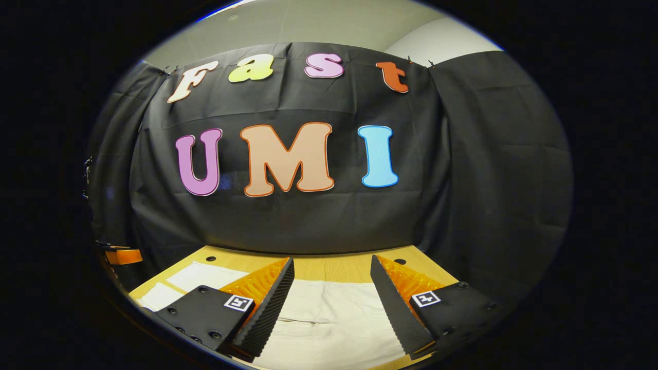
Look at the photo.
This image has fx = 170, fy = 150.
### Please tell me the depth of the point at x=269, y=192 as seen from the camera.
546 millimetres.

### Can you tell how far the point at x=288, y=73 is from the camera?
523 millimetres.

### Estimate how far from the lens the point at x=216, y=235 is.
540 millimetres.

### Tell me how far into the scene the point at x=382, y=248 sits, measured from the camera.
665 millimetres.

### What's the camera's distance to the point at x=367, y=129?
593 millimetres.

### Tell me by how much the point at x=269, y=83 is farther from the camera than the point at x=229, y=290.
435 millimetres.

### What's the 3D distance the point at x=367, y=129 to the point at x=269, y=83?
465 millimetres.

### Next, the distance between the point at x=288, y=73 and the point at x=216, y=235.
837 millimetres.

